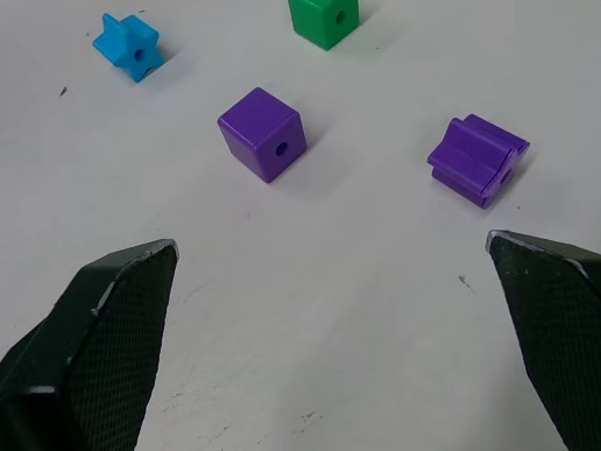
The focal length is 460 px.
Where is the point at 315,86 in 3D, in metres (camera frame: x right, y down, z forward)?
(0.008, -0.074, 0.244)

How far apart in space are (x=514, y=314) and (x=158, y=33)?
277 millimetres

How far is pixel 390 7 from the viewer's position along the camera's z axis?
26.7cm

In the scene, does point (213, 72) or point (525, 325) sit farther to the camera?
point (213, 72)

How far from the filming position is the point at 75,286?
7.0 centimetres

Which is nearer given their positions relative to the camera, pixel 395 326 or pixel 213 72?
pixel 395 326

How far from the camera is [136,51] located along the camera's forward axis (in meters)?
0.265

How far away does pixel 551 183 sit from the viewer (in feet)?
0.628

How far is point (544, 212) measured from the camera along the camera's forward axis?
0.611ft

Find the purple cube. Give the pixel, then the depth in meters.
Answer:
[261, 133], 0.200 meters

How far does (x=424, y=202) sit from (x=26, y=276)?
186 mm

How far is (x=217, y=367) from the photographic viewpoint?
0.176m

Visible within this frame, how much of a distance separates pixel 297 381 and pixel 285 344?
0.049 feet

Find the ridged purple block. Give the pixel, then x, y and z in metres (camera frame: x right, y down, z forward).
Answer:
[479, 157], at (0.072, -0.027, 0.186)

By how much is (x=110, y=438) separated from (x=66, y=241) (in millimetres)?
173

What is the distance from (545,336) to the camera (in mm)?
84

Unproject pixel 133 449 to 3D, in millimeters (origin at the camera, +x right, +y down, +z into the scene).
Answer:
(-28, 38, 76)

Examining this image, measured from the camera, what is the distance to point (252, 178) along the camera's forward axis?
0.220 meters
